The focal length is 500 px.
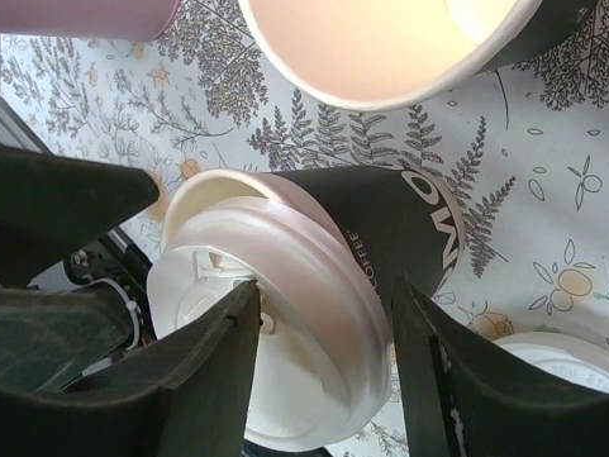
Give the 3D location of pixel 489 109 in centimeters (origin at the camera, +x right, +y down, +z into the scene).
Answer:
(7.7, -5.0, 20.3)

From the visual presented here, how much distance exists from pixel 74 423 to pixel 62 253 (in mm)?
172

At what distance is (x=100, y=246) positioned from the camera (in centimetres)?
45.0

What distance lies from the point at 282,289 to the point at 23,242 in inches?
4.82

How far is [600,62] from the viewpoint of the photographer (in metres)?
0.17

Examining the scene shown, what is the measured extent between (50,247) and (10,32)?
153 mm

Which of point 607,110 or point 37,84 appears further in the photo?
point 37,84

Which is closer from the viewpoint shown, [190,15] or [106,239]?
[190,15]

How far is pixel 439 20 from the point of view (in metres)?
0.19

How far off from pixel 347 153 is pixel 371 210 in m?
0.09

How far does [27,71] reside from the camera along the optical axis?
469 mm

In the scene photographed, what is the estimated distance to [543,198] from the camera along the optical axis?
0.20m

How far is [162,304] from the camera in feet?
0.56

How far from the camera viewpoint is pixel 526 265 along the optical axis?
8.22 inches

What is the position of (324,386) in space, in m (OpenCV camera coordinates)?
(0.006, 0.045, 0.141)

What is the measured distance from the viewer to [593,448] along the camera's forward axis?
1.61 inches

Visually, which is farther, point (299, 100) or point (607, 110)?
point (299, 100)

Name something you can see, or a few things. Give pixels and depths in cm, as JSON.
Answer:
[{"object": "loose white lid", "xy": [571, 362], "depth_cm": 19.0}]
